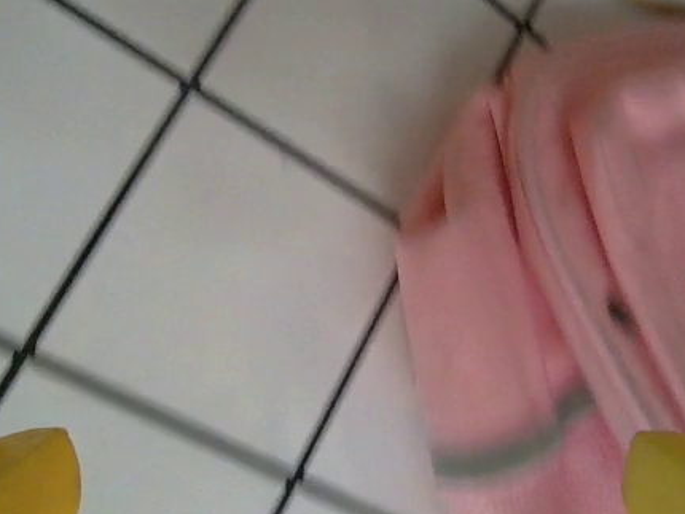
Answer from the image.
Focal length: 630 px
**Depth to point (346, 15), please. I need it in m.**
About 0.229 meters.

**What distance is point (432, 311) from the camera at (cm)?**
It's about 20.0 centimeters away.

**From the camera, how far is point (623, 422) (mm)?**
I'd say 197 millimeters.

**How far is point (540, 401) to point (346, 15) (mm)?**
I'd say 152 millimeters.

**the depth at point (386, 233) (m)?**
Looks like 0.236 meters.

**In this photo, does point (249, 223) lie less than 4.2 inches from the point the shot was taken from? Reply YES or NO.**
NO

